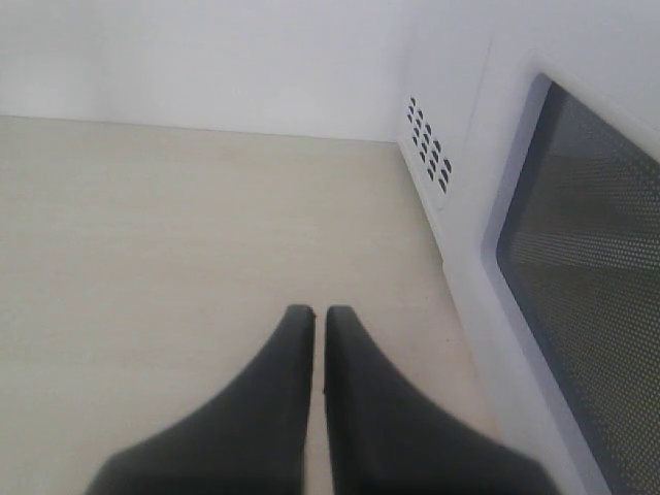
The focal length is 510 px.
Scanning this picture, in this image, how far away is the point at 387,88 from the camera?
2.076ft

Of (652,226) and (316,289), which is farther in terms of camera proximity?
(316,289)

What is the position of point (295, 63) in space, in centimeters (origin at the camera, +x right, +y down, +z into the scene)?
(-3.9, -19.3, 61.1)

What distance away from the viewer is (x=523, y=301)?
309mm

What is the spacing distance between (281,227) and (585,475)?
325 millimetres

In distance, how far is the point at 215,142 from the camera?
2.081 feet

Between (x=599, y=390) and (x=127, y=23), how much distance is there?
578mm

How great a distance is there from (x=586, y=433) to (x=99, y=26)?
1.979 feet

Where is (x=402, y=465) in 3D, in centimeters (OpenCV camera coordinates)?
(0.8, 2.6, 5.5)

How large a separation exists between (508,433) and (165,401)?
20.7cm

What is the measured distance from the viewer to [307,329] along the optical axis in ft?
0.34

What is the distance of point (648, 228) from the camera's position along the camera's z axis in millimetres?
208

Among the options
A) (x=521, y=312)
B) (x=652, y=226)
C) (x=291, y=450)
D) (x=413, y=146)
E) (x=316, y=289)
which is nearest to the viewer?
(x=291, y=450)

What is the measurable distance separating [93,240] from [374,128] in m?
0.37

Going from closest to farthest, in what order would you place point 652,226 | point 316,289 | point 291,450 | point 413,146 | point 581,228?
1. point 291,450
2. point 652,226
3. point 581,228
4. point 316,289
5. point 413,146

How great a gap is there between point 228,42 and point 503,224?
403 mm

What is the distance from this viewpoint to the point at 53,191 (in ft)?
1.67

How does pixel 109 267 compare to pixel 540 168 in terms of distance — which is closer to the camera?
pixel 540 168

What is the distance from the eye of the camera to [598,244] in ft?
0.79

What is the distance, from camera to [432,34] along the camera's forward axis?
515 mm

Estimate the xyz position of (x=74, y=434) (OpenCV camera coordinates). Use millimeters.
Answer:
(-145, 120, 293)

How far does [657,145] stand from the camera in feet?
0.61

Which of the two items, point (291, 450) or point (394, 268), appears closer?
point (291, 450)
